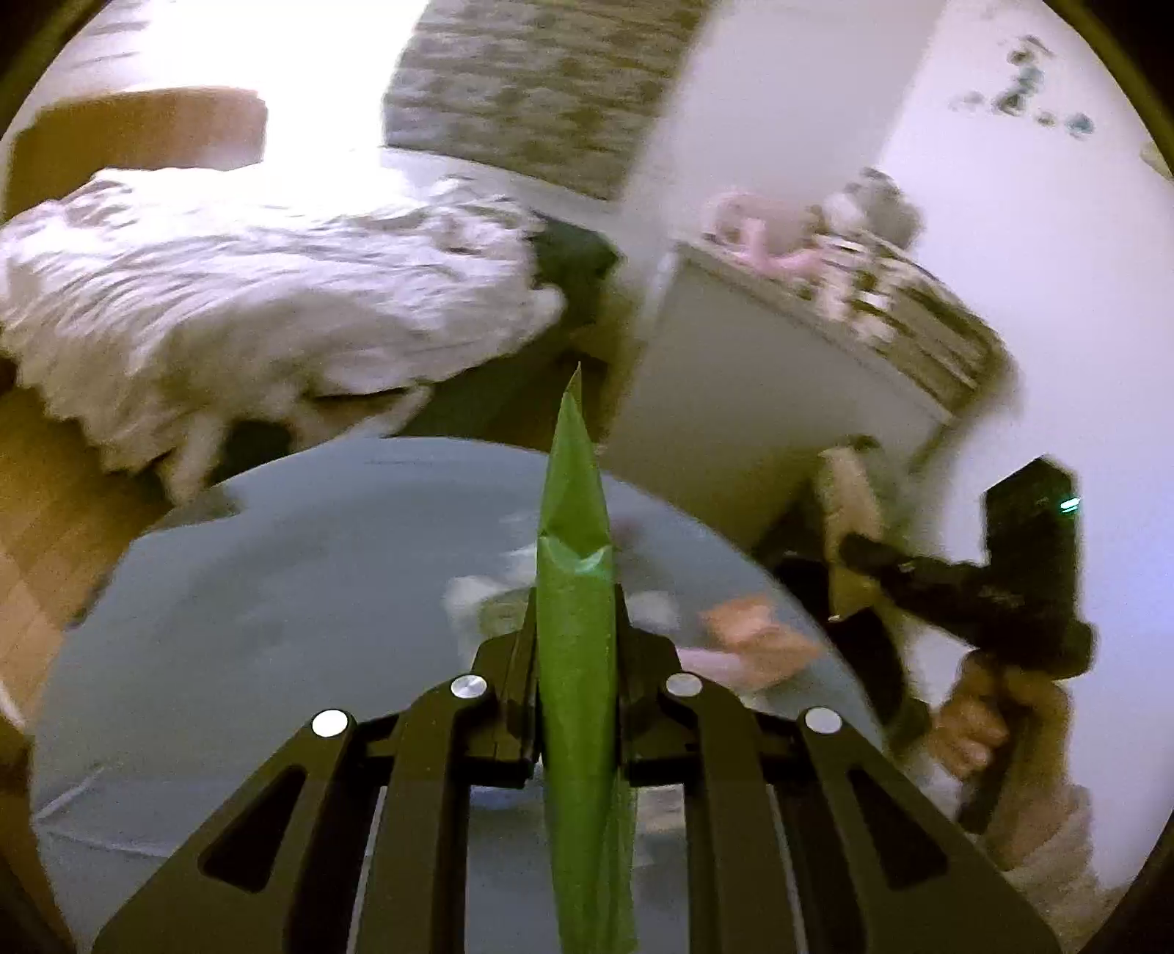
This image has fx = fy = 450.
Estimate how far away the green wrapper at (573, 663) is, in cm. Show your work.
Real span ≈ 1.5 cm
Opposite edges: (536, 666), (618, 661)
Apparent span = sqrt((618 - 536)^2 + (666 - 661)^2) = 82 px
Distance from the camera = focal length * real span / apparent span = 450 * 1.5 / 82 = 8.2 cm
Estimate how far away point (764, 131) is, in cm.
121.5
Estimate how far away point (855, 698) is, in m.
0.297
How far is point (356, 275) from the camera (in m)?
0.840
